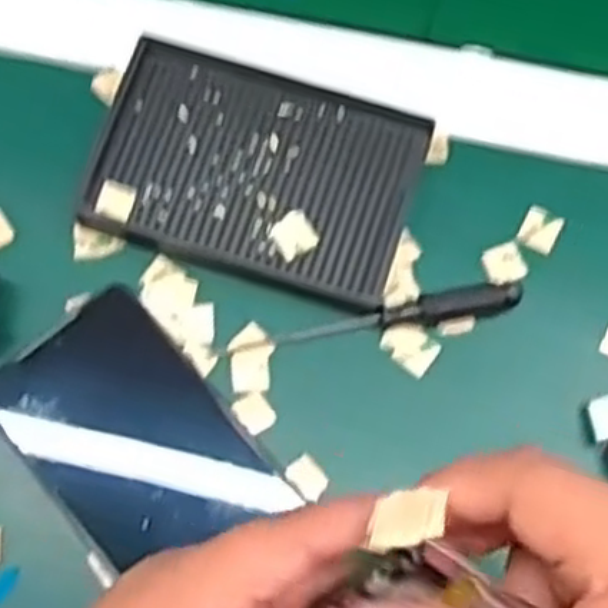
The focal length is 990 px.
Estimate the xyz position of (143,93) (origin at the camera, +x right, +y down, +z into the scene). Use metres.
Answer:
(-0.071, -0.093, 0.439)

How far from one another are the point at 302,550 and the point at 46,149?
0.786 ft

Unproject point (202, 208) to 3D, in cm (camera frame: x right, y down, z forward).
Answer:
(-4.4, -4.1, 42.9)

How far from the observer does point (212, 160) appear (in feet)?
1.424

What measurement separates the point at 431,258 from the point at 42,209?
17.4cm

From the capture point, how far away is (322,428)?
41.7 centimetres

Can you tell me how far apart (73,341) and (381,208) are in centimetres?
14.3

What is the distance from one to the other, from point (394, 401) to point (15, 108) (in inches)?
8.65

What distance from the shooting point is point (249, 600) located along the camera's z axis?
11.56 inches

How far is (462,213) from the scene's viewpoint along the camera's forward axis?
450mm

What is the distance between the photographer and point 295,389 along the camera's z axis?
0.421 meters

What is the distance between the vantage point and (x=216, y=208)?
1.407ft

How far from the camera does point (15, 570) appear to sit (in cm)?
39.6

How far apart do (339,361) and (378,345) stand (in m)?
0.018

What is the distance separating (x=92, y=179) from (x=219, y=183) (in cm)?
5.5

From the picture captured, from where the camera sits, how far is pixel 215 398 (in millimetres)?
415

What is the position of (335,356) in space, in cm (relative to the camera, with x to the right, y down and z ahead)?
(1.3, 2.3, 42.6)

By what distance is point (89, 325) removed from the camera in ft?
1.362
